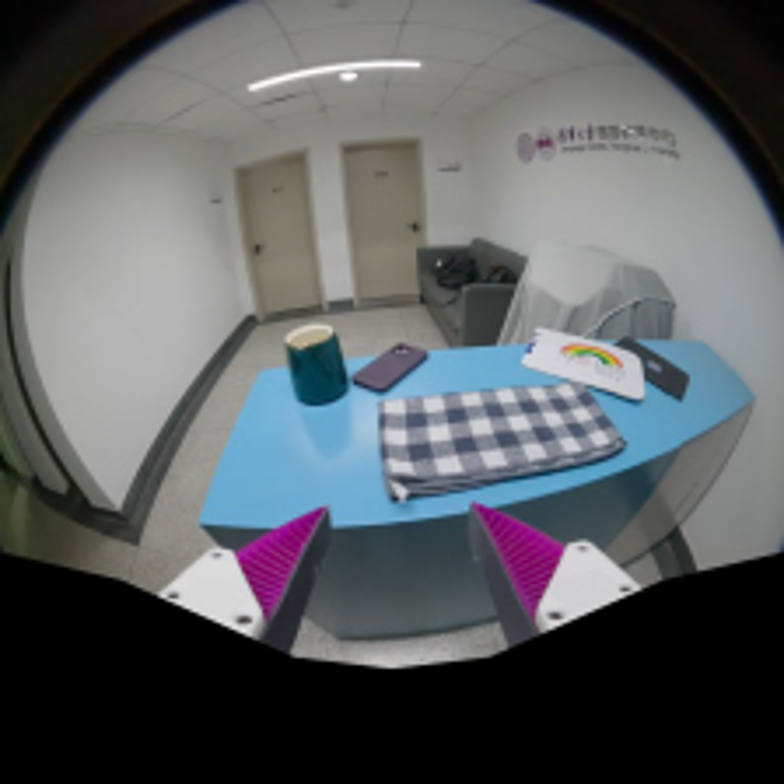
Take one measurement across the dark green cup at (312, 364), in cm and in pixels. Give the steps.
True size ≈ 8.4 cm
Edges: (293, 369), (341, 359)
Size in the image = √((341 - 293)² + (369 - 359)²) = 49 px
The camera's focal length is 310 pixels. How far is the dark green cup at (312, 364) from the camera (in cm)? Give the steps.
Distance = focal length × true size / size in the image = 310 × 8.4 / 49 = 53.1 cm
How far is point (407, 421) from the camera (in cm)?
46.5
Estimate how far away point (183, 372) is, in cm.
217.7
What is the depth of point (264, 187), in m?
2.91
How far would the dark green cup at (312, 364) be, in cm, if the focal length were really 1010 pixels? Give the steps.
Distance = focal length × true size / size in the image = 1010 × 8.4 / 49 = 173.1 cm
